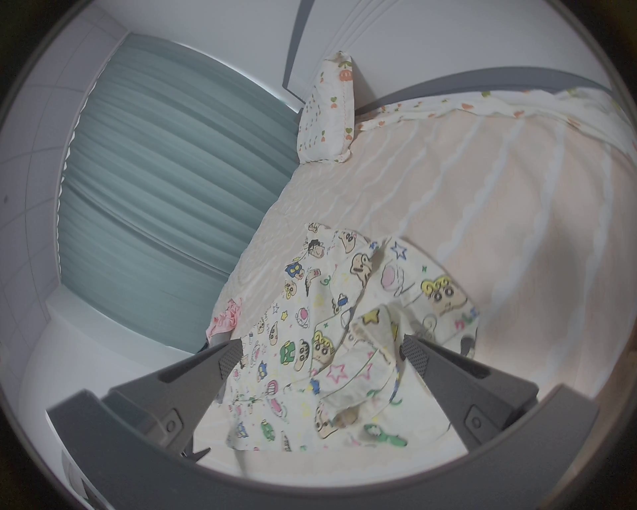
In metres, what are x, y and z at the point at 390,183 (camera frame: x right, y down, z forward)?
(0.136, -0.135, 0.295)

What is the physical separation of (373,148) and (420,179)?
0.774 feet

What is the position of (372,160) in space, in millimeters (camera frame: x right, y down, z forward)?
(135, -233, 381)

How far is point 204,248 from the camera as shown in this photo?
1.507 metres

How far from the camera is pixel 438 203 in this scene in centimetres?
19.5

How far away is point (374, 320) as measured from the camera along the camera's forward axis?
0.152m

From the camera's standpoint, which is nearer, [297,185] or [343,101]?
[343,101]

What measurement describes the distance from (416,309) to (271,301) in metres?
0.402

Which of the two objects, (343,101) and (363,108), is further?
(363,108)

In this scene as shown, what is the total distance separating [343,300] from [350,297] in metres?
0.015

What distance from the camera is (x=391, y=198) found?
10.75 inches

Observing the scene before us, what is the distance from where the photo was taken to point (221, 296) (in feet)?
4.646

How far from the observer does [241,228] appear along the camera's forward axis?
5.075ft

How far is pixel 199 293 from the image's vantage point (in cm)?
165.8

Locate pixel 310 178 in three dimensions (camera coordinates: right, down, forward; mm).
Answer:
(-34, -346, 729)

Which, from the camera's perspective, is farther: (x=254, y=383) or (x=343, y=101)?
(x=343, y=101)

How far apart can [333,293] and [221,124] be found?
5.405ft

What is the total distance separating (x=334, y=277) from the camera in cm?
26.4

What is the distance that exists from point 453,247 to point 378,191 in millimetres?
194

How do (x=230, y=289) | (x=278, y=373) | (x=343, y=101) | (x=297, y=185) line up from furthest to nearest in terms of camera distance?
(x=230, y=289), (x=297, y=185), (x=343, y=101), (x=278, y=373)

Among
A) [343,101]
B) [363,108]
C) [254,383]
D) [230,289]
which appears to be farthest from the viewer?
[230,289]

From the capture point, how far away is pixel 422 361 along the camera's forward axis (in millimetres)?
67

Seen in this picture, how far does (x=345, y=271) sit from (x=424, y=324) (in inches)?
5.12
